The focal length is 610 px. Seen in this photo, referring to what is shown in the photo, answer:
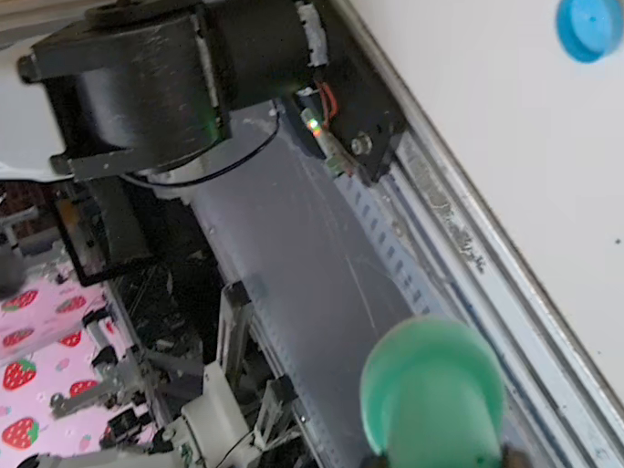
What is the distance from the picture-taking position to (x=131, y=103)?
0.320 metres

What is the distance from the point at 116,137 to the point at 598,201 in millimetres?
234

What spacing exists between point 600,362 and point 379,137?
160 mm

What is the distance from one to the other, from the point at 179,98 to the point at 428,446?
0.847 ft

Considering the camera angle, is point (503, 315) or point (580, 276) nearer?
point (580, 276)

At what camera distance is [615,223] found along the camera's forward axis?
224 mm

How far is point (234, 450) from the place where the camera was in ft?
3.144

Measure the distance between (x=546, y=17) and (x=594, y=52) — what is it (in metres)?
0.025

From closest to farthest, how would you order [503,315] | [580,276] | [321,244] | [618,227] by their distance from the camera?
[618,227] → [580,276] → [503,315] → [321,244]

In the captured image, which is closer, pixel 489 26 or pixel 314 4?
pixel 489 26

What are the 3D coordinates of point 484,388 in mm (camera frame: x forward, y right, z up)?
(119, 35, -28)

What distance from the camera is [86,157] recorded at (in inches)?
13.36

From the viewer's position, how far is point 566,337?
0.908 ft

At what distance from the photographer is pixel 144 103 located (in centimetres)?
32.0

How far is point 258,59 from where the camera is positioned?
0.347 metres

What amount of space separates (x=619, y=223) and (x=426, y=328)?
13.8 centimetres

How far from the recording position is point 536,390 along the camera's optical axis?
1.038 feet

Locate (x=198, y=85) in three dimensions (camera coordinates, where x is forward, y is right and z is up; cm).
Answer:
(33.0, -5.5, 7.3)

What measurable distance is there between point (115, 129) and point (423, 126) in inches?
6.05

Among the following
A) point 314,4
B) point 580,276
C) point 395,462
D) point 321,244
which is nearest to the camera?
point 395,462

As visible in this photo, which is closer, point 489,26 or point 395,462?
point 395,462

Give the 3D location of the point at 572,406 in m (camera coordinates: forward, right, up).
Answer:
(0.293, 0.129, -0.079)

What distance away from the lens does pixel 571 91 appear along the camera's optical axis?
21.7 centimetres
